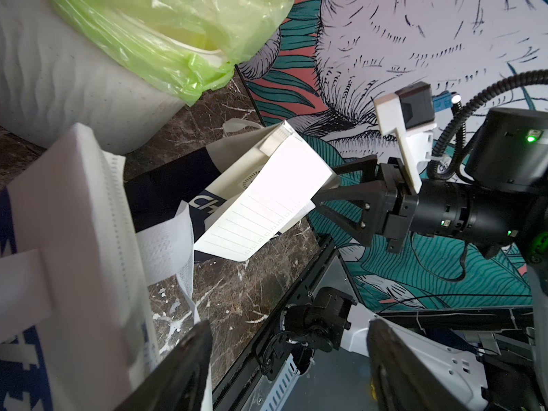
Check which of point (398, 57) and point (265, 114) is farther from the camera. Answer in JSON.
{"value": "point (265, 114)"}

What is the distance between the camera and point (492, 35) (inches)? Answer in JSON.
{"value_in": 15.3}

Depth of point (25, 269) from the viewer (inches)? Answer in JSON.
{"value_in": 3.8}

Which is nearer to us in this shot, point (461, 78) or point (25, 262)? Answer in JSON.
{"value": "point (25, 262)"}

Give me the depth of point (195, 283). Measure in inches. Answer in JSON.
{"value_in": 15.3}

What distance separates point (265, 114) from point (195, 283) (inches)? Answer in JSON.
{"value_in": 20.3}

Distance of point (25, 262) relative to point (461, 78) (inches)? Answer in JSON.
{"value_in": 24.9}

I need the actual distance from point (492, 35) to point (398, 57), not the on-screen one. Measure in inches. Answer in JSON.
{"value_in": 6.1}

